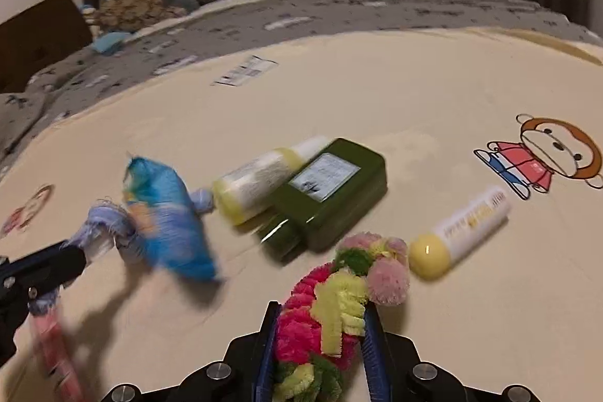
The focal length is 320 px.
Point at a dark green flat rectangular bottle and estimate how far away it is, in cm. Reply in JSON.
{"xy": [327, 197], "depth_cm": 16.2}
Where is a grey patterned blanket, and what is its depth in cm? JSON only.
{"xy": [111, 70], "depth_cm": 68.4}
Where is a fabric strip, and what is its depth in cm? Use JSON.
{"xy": [104, 225], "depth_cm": 14.8}
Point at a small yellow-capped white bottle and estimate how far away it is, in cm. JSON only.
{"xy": [262, 184], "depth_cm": 17.9}
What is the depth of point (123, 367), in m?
0.142
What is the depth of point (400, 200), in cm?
18.1
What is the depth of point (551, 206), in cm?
15.7
